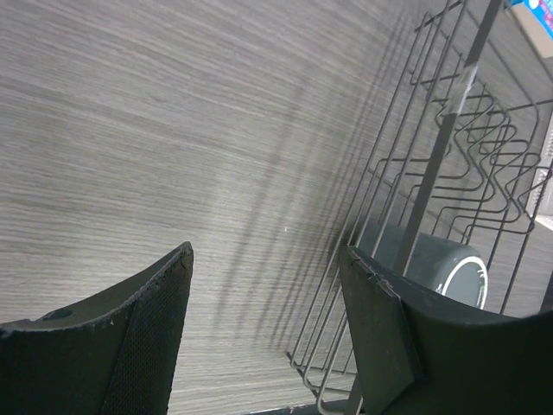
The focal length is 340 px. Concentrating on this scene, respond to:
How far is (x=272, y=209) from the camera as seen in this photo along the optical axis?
293 millimetres

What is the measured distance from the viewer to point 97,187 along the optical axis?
0.728ft

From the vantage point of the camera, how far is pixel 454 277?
25.2 cm

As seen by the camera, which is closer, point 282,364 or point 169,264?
point 169,264

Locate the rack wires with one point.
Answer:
[406,208]

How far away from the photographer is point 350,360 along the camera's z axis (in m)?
0.366

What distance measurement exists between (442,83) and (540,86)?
23.9 cm

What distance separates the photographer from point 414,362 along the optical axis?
0.074m

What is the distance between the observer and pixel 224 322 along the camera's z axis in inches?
11.13

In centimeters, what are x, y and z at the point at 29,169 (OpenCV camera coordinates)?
(-14.9, -2.4, 20.2)

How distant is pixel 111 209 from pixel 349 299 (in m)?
0.175

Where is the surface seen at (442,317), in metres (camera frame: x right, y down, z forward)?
(0.033, 0.022, 0.067)

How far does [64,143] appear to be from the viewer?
0.688 feet

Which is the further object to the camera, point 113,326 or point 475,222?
point 475,222

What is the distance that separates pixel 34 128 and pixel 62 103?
22 millimetres

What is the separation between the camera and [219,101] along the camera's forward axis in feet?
0.844

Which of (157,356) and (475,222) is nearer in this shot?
(157,356)

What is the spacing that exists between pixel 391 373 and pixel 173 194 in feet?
0.656
